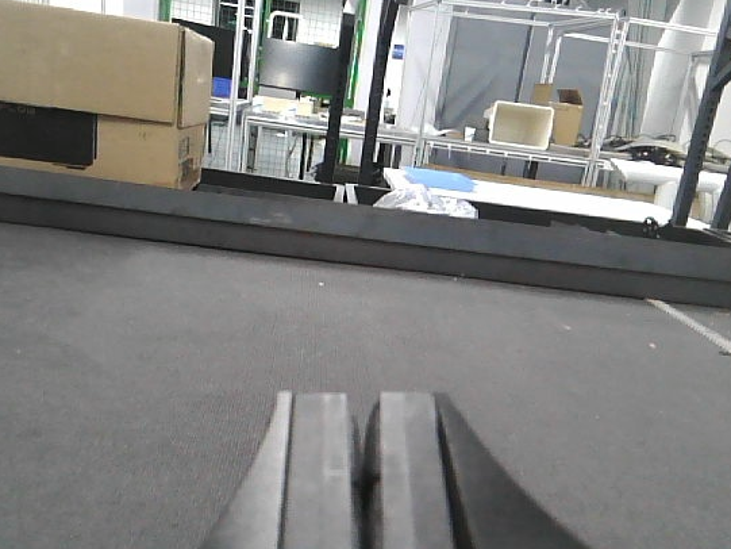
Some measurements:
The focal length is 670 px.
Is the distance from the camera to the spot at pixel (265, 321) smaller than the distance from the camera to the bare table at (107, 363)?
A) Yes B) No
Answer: B
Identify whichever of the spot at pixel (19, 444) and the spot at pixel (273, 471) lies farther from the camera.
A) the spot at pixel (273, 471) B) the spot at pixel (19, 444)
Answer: B
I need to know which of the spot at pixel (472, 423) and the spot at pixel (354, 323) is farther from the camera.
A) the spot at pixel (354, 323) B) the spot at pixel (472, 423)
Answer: A
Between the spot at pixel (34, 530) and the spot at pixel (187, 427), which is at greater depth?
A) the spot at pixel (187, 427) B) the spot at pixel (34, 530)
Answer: A
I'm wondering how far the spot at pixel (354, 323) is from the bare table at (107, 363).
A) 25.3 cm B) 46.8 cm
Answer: A
